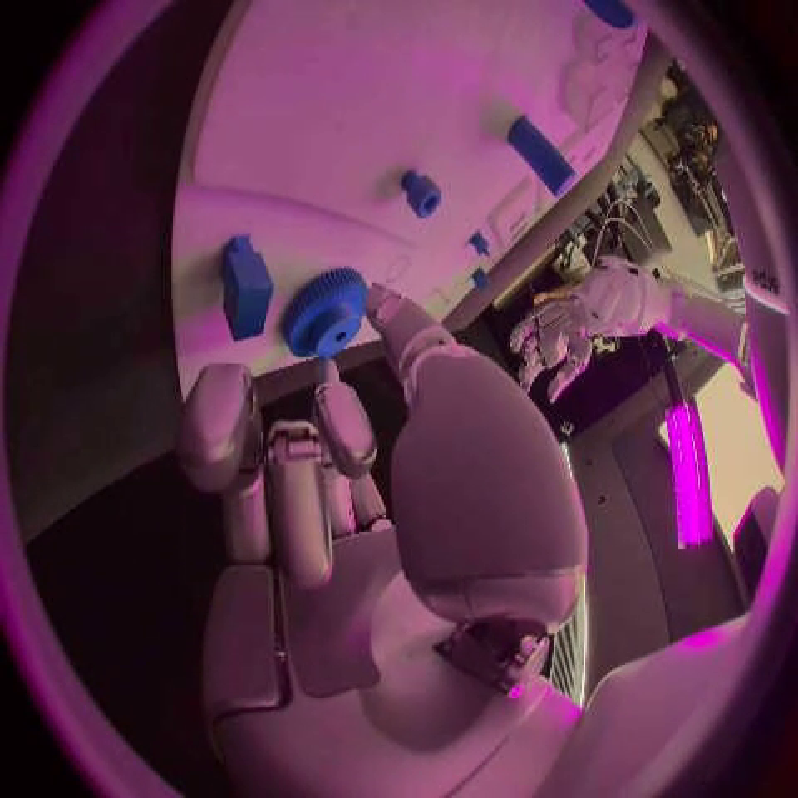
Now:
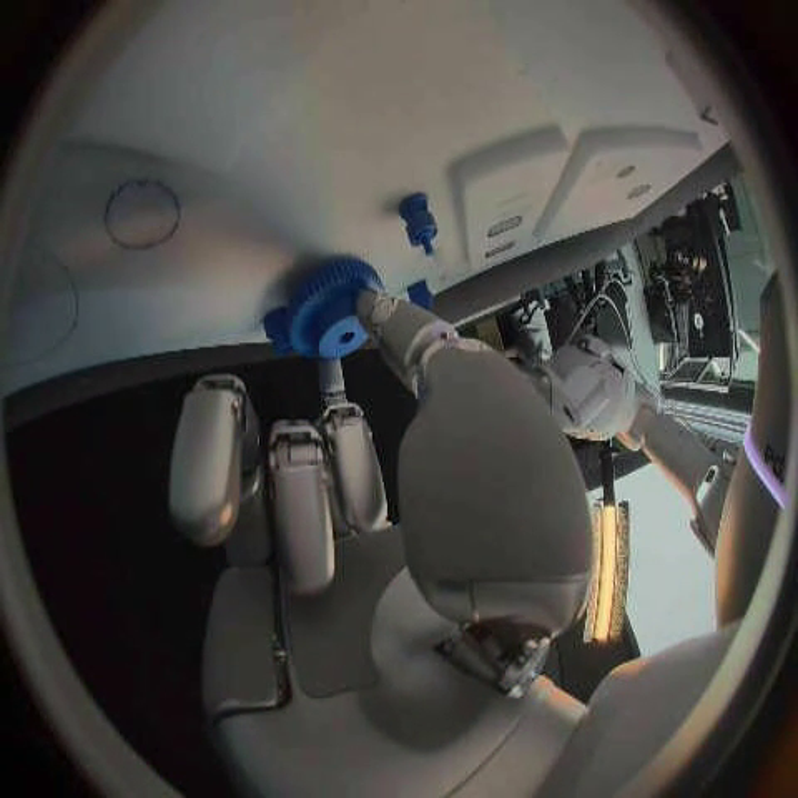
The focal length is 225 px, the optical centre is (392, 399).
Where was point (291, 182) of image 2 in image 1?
[438, 248]
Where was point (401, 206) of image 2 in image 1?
[471, 240]
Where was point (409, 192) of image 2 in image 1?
[473, 233]
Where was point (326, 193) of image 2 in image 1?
[447, 247]
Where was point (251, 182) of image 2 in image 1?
[428, 251]
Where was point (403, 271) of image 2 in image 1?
[470, 267]
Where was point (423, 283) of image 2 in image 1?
[481, 269]
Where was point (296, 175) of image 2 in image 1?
[440, 245]
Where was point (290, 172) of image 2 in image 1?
[439, 245]
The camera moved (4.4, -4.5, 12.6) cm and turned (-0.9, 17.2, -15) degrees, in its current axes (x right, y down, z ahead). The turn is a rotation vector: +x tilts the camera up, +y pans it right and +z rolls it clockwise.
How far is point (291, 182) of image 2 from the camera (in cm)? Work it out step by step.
In image 1: (438, 248)
Lens distortion: too large to triangulate
Depth by eye ≈ 5.4 cm
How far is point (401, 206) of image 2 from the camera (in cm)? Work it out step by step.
In image 1: (471, 240)
Lens distortion: too large to triangulate
Depth by eye ≈ 8.8 cm
